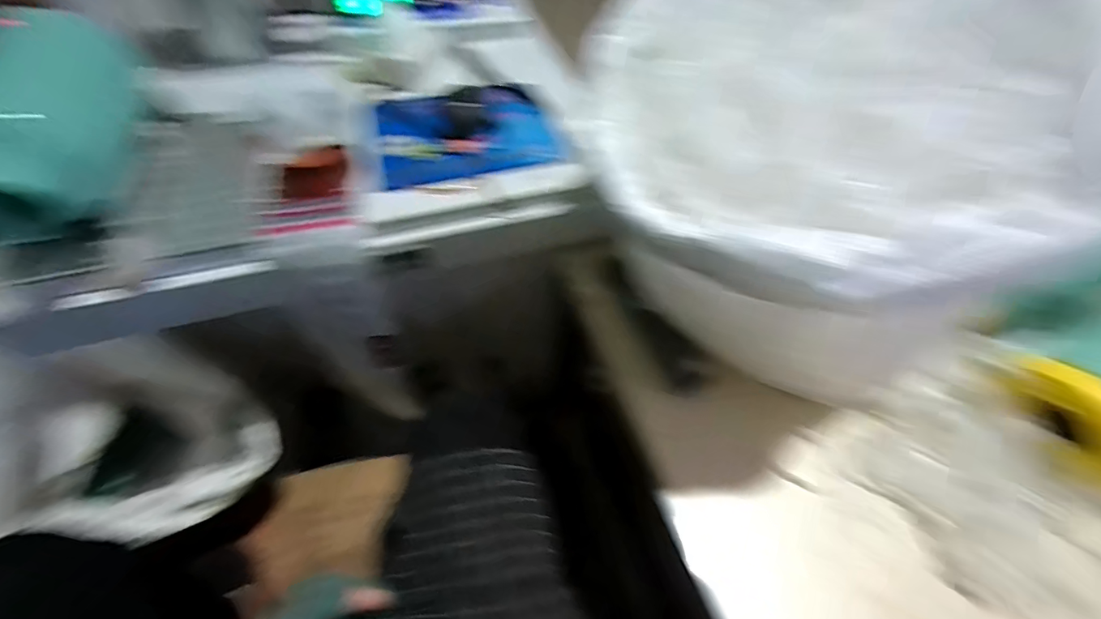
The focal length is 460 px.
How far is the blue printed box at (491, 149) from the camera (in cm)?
63.2
